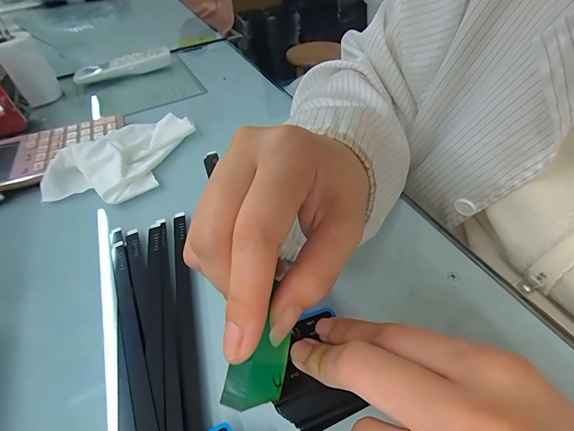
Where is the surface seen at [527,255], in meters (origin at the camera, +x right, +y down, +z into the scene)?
(0.174, 0.029, 0.233)

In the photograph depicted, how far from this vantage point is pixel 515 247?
0.786ft

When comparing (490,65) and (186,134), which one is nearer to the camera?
(490,65)

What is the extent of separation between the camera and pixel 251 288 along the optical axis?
0.116 meters

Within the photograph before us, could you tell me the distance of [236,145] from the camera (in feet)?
0.449

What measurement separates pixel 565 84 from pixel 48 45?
216.8 centimetres

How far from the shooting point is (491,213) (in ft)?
0.835

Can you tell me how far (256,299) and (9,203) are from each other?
0.354 meters

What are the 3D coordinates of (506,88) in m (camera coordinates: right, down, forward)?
(0.153, -0.089, 0.224)

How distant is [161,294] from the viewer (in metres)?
0.231

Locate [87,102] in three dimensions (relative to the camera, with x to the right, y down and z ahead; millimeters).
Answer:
(-330, -187, 532)

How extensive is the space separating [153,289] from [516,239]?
26.9cm

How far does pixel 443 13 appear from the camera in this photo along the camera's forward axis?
9.31 inches

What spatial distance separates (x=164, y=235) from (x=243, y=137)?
16.9 centimetres

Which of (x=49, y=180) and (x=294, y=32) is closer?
(x=49, y=180)

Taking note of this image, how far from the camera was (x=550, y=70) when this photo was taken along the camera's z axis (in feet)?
0.573

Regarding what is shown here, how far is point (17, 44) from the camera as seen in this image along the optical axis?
0.477 m

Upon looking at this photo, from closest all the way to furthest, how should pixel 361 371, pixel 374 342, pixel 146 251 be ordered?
pixel 361 371
pixel 374 342
pixel 146 251

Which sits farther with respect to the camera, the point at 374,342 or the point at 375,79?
the point at 375,79

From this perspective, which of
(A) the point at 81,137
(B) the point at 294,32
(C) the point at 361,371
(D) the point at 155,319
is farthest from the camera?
(B) the point at 294,32

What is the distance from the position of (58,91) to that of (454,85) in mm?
667

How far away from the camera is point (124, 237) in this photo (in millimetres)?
281

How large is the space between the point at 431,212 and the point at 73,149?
1.245 feet
